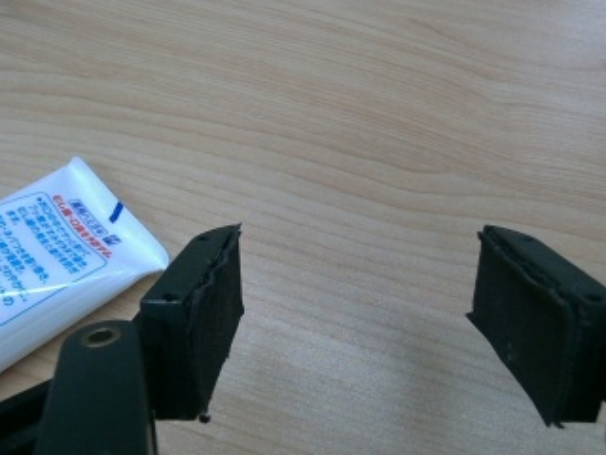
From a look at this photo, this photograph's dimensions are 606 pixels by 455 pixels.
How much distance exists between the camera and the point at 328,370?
4.84 inches

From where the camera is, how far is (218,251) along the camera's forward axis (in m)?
0.084

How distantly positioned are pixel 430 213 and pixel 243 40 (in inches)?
5.07

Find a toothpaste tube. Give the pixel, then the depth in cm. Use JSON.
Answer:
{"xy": [16, 275], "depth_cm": 12.0}

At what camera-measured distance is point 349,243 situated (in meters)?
0.145

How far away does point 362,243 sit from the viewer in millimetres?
144

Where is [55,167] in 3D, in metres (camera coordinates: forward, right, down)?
(0.167, -0.098, -0.024)

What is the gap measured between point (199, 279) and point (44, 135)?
0.145 metres

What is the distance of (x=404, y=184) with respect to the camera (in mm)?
157

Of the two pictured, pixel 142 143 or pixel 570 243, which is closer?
pixel 570 243

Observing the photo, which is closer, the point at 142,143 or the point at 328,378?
the point at 328,378

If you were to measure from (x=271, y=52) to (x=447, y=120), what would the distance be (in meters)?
0.090

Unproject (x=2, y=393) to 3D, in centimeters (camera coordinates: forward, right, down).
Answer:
(12.2, -8.6, 4.8)

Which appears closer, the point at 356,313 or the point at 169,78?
the point at 356,313

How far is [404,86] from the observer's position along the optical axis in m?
0.185

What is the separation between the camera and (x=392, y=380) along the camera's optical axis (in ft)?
0.395

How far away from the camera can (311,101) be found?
7.16 inches
